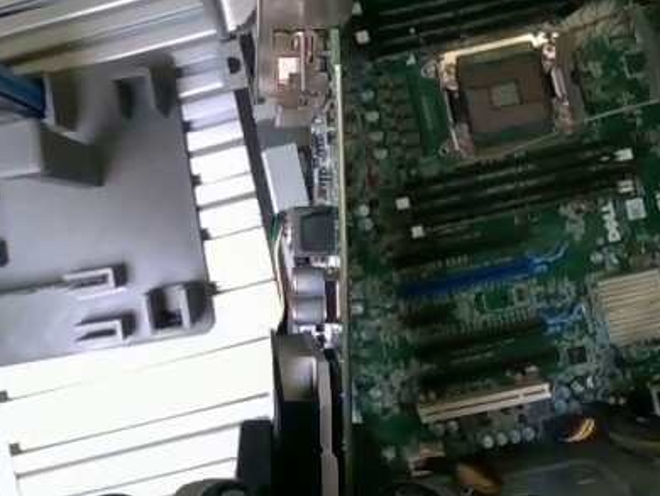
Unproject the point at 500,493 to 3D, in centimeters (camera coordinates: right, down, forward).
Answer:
(10.0, 14.6, 42.4)

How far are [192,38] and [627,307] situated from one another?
0.35 meters

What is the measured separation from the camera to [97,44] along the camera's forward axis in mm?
470

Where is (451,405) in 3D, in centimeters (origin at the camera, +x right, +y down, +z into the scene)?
(7.8, 10.3, 46.0)

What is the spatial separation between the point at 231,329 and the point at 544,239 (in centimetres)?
22.6

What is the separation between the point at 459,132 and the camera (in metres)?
0.46

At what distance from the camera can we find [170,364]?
48.3cm

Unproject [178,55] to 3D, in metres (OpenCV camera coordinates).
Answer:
(-0.111, -0.142, 0.472)

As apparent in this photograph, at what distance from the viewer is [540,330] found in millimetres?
467

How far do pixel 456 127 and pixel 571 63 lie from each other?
0.09m

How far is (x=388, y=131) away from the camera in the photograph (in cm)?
46.3

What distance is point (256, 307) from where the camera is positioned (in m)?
0.48

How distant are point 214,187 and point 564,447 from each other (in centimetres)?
29.4

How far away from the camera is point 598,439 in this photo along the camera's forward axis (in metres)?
0.47

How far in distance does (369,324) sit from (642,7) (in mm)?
286

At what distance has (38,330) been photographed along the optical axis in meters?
0.46

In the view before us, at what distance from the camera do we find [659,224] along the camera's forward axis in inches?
18.63

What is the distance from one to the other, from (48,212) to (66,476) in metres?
0.20
